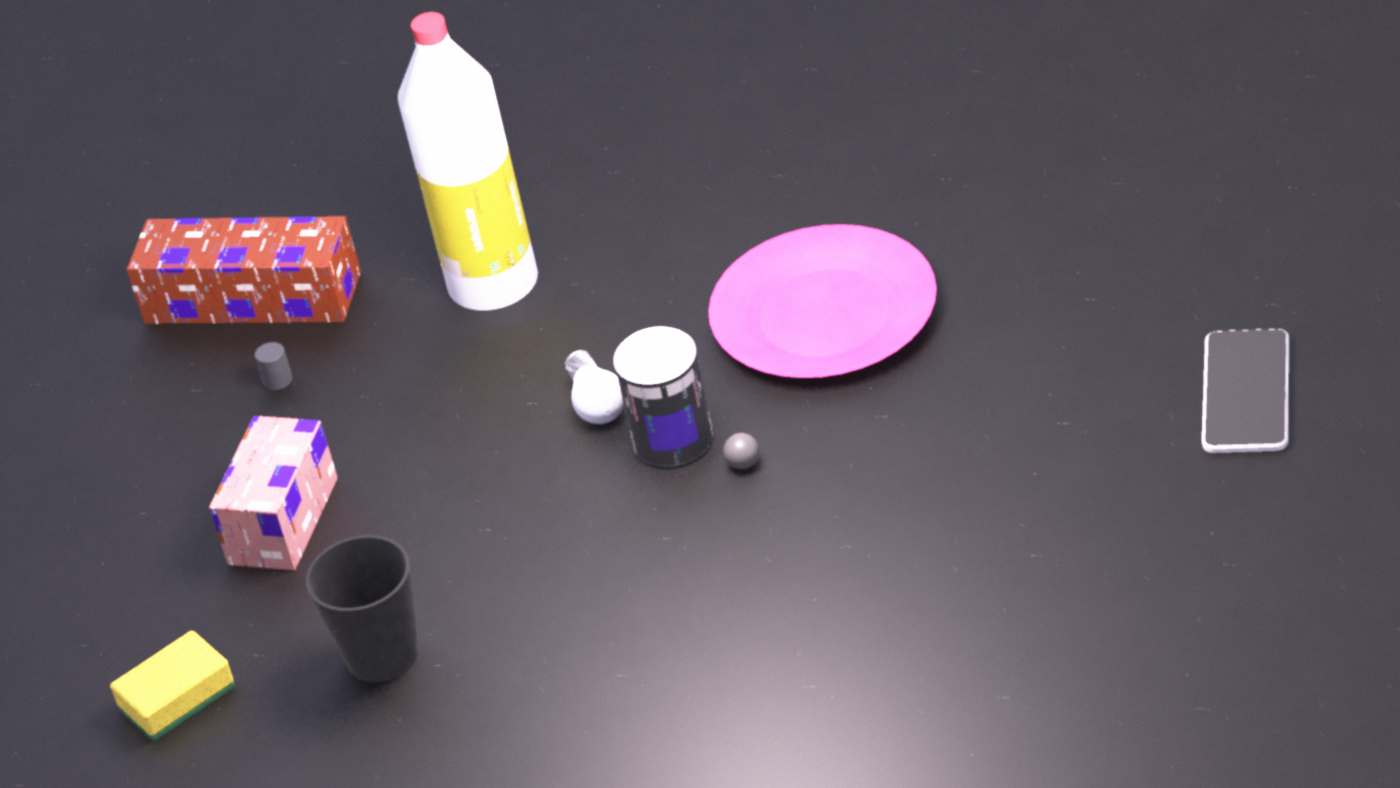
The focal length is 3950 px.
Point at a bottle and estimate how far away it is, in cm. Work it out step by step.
Location: (465, 172)
Endpoints: (417, 171), (507, 149)
Size in the image = sqrt((507 - 417)^2 + (171 - 149)^2) = 93 px
True size ≈ 8.6 cm
Depth = focal length * true size / size in the image = 3950 * 8.6 / 93 = 365.3 cm
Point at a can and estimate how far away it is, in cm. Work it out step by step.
Location: (663, 396)
Endpoints: (649, 329), (678, 464)
Size in the image = sqrt((678 - 649)^2 + (464 - 329)^2) = 138 px
True size ≈ 12.5 cm
Depth = focal length * true size / size in the image = 3950 * 12.5 / 138 = 357.8 cm
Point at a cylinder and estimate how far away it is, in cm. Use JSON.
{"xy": [273, 366], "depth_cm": 370.3}
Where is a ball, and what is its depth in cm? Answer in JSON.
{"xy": [741, 451], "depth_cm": 352.1}
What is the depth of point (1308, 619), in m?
3.301
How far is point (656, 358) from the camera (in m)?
3.504
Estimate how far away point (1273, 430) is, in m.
3.462
